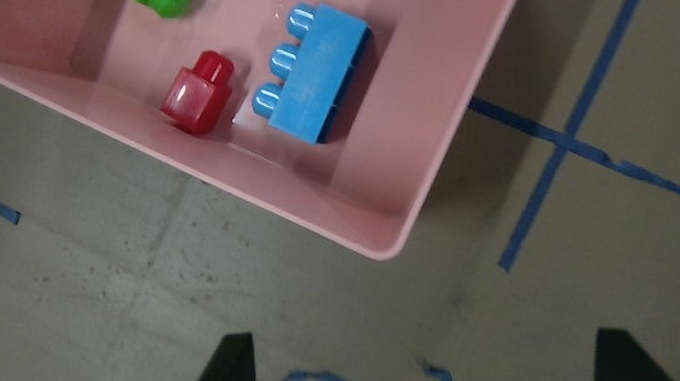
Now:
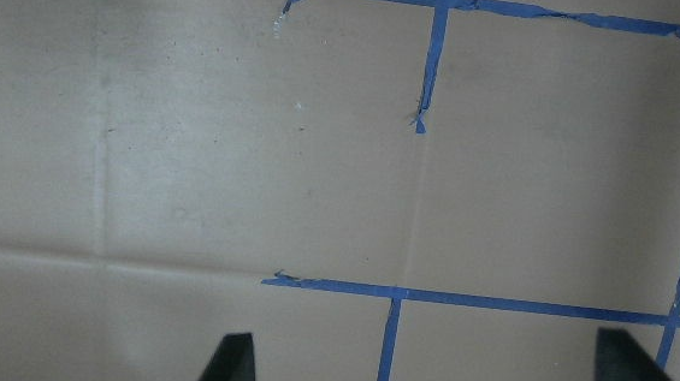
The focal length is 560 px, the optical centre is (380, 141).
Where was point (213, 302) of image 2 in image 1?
out of view
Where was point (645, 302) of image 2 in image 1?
out of view
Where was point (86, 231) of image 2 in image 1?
out of view
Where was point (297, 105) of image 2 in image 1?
out of view
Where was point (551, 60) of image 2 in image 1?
out of view
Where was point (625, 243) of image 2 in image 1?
out of view
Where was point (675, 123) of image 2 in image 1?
out of view
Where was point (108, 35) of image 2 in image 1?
[125, 348]
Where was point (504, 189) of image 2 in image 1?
out of view
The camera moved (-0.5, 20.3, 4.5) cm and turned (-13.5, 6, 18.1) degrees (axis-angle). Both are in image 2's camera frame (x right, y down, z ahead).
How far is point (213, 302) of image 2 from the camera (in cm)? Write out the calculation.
Match in image 1: out of view, so can't triangulate
Depth ~ 47.1 cm
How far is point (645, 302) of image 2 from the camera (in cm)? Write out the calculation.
Match in image 1: out of view, so can't triangulate
Depth ~ 47.7 cm
